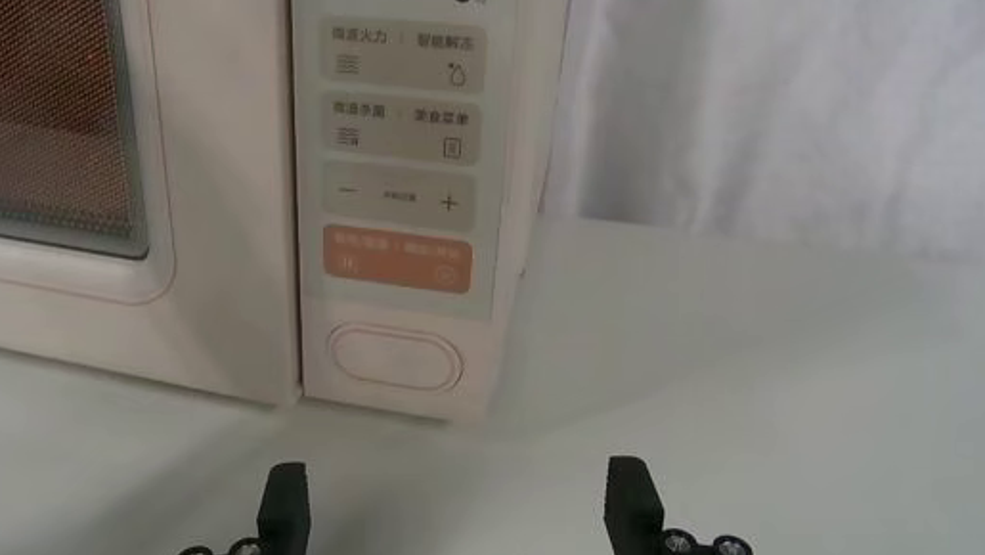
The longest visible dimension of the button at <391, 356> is 5.6 centimetres.
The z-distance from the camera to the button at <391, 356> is 31.5 centimetres.
